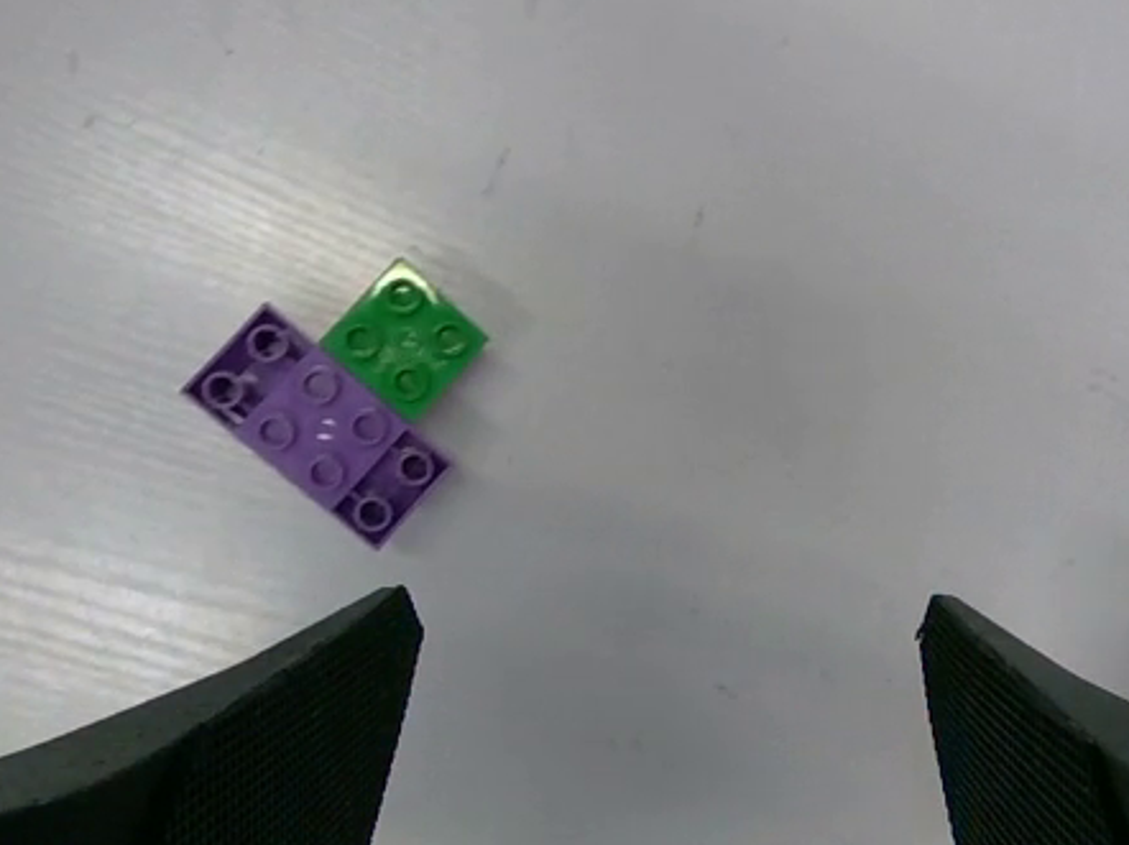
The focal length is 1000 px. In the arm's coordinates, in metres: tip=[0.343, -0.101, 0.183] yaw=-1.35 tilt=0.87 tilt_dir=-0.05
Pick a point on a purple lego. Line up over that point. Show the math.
Purple lego: at (274, 389)
Spot straight below the gripper: (522, 520)
Offset right in the picture ≈ -0.068 m
Offset up in the picture ≈ 0.038 m
Picture right, in the arm's axes = (cos(yaw), sin(yaw)) = (cos(-1.35), sin(-1.35)) = (0.219, -0.976)
Picture up, in the arm's axes = (-sin(yaw), cos(yaw)) = (0.976, 0.219)
Move = offset right * picture right + offset up * picture up = -0.068 * (0.219, -0.976) + 0.038 * (0.976, 0.219) = (0.022, 0.075) m
Goal = tip + move = (0.343, -0.101) + (0.022, 0.075) = (0.365, -0.026) m
Length of the move = sqrt(0.022^2 + 0.075^2) = 0.078 m
Already lined up (within 0.02 m)? 0.078 >= 0.02, so no
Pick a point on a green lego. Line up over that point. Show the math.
Green lego: at (404, 338)
Spot straight below the gripper: (522, 520)
Offset right in the picture ≈ -0.036 m
Offset up in the picture ≈ 0.052 m
Picture right, in the arm's axes = (cos(yaw), sin(yaw)) = (cos(-1.35), sin(-1.35)) = (0.219, -0.976)
Picture up, in the arm's axes = (-sin(yaw), cos(yaw)) = (0.976, 0.219)
Move = offset right * picture right + offset up * picture up = -0.036 * (0.219, -0.976) + 0.052 * (0.976, 0.219) = (0.043, 0.047) m
Goal = tip + move = (0.343, -0.101) + (0.043, 0.047) = (0.386, -0.054) m
Length of the move = sqrt(0.043^2 + 0.047^2) = 0.064 m
Already lined up (within 0.02 m)? 0.064 >= 0.02, so no
